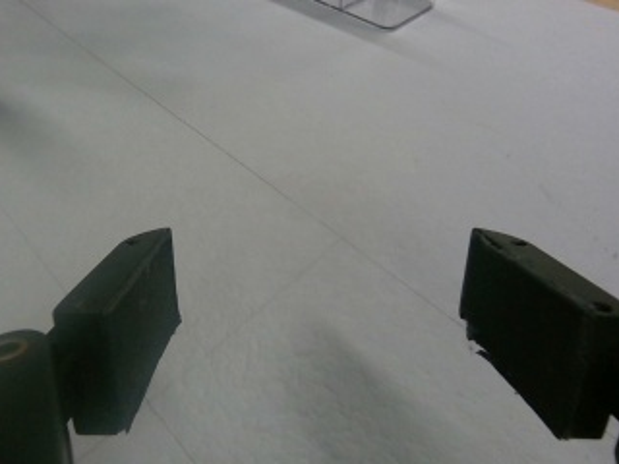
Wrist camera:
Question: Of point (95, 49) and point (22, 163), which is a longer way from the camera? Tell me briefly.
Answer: I'd go with point (95, 49).

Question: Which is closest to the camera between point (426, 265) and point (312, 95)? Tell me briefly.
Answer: point (426, 265)

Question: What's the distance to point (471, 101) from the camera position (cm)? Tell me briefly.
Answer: Estimated at 23.8 centimeters.

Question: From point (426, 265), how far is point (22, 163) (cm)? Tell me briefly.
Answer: Straight line: 18.8 centimeters.

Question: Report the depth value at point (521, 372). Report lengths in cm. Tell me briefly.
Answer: 8.4 centimeters or so.

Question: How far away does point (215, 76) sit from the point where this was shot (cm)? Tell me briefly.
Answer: Around 24.1 centimeters.

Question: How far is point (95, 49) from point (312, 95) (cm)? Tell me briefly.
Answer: approx 14.3 centimeters

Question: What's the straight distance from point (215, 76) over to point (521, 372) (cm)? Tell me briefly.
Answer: About 21.9 centimeters, straight-line.

